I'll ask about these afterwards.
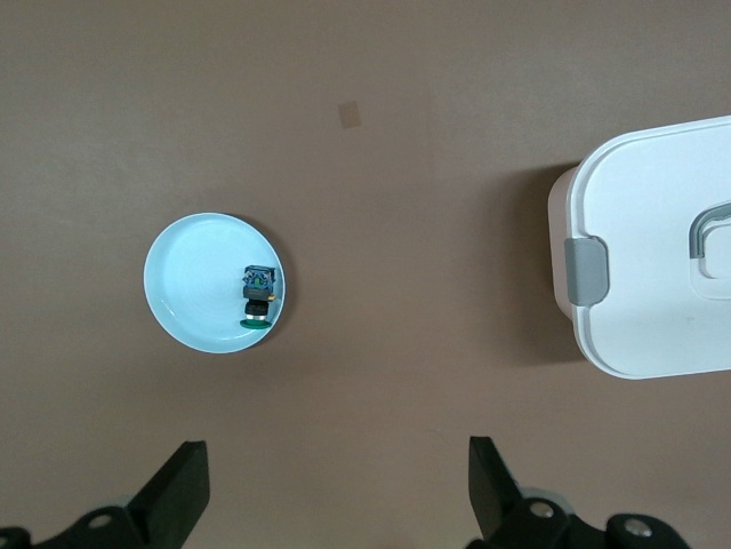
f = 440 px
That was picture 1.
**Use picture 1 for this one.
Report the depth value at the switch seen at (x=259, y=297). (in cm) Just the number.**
55.4

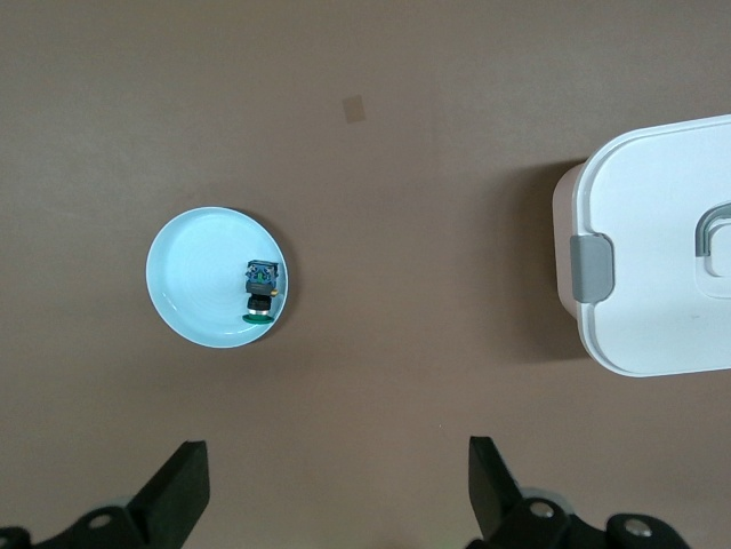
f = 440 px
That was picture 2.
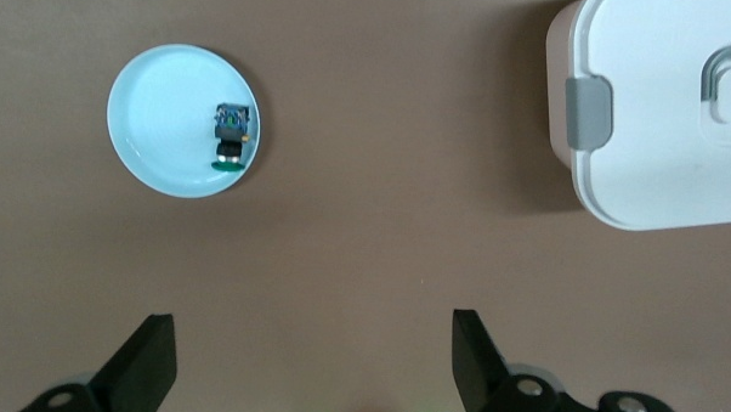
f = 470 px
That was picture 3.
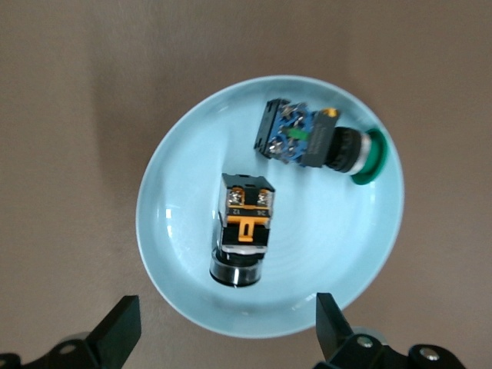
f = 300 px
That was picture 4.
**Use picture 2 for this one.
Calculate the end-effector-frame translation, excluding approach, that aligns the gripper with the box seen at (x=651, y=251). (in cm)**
right by 27.1, up by 6.7

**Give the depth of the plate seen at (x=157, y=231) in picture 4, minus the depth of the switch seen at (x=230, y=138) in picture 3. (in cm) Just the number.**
-34.8

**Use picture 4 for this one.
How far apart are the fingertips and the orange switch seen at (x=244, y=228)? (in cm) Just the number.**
4.1

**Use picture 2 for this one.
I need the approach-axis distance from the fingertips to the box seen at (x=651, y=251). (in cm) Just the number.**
24.9

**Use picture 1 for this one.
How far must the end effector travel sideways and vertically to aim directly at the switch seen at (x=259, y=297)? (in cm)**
left by 12.7, up by 0.5

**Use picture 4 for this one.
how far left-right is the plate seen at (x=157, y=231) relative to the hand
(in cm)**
left by 5.0

